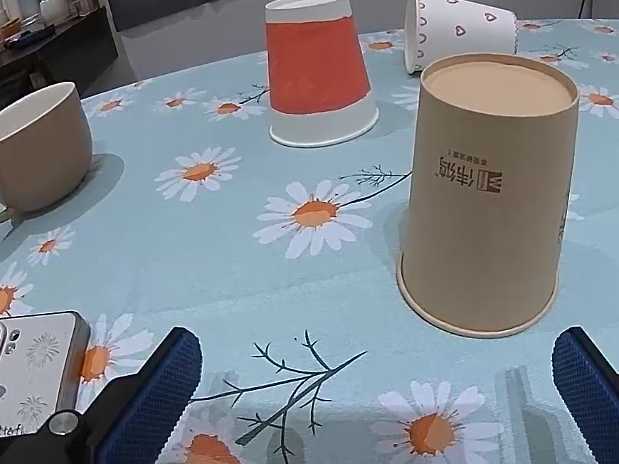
Question: Would a block dropped immediately to the image-left of the phone crowd the space between the phone and the orange cup @ (317, 78)?
A: yes B: no
Answer: B

Question: Pick the item nearer the photo's right edge: the brown paper cup @ (487, 201) or the beige mug?
A: the beige mug B: the brown paper cup
Answer: B

Question: If columns are counted from the image's left edge, is the phone's column number minus the brown paper cup @ (487, 201)'s negative or positive?
A: negative B: positive
Answer: A

Question: If someone blew on the beige mug from the side facing the middle of the photo, which way would it drift in the image, left or right?
A: right B: left
Answer: B

Question: If the robot collected items in top-down order as shown in the photo, which of the phone or the orange cup @ (317, 78) would be collected later?
A: the orange cup B: the phone
Answer: B

